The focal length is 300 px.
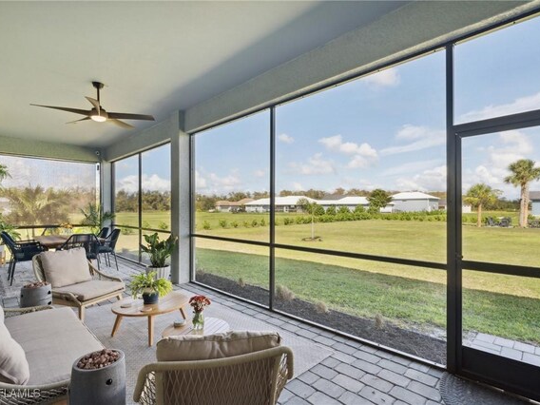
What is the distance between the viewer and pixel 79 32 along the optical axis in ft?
10.2

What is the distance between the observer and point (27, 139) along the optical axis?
7842mm

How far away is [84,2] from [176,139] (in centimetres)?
306

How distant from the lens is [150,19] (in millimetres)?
2883

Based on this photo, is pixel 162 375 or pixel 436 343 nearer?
pixel 162 375

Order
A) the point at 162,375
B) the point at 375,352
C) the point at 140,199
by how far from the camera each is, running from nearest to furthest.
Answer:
the point at 162,375 < the point at 375,352 < the point at 140,199

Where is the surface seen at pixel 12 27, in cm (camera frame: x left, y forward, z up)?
(254, 302, 173)

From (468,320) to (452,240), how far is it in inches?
27.3

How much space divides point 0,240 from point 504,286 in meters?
9.57

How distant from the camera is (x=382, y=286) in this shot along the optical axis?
378cm

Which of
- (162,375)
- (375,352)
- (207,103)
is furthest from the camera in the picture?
(207,103)

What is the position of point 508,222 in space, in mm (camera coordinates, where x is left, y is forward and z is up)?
(-1936, 2352, -166)

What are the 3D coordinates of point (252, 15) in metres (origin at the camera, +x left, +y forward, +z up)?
(0.16, 2.82, 1.77)

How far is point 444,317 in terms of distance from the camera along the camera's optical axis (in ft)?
9.24

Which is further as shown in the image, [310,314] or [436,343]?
[310,314]

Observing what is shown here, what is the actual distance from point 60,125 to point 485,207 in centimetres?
784

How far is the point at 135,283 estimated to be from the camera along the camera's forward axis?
3237 mm

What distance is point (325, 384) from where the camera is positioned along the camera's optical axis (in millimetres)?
2383

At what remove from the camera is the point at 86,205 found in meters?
8.88

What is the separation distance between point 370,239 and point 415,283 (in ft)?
2.31

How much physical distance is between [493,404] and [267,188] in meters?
3.42

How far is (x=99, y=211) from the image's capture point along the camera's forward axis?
347 inches

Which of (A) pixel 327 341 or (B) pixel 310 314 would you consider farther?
(B) pixel 310 314
